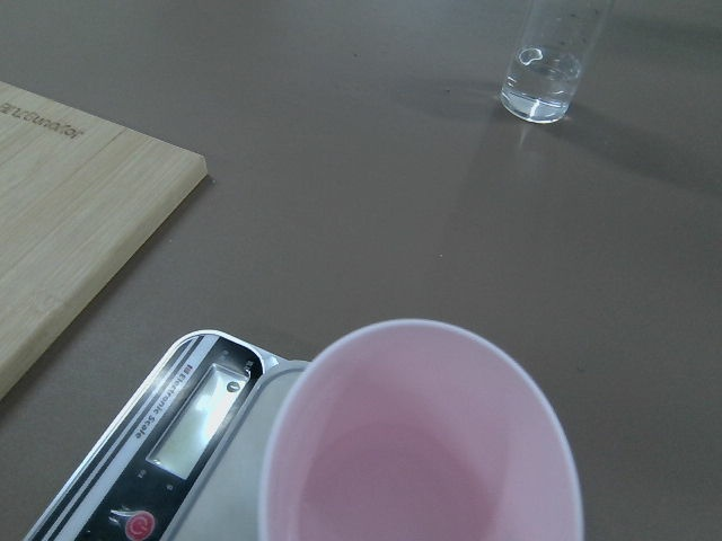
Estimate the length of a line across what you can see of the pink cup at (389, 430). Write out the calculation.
True size ≈ 7.4 cm
Edges: (273, 430), (562, 430)
Size in pixels = 562 − 273 = 289 px
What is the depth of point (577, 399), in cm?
29.5
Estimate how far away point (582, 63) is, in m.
0.427
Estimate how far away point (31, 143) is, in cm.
35.3
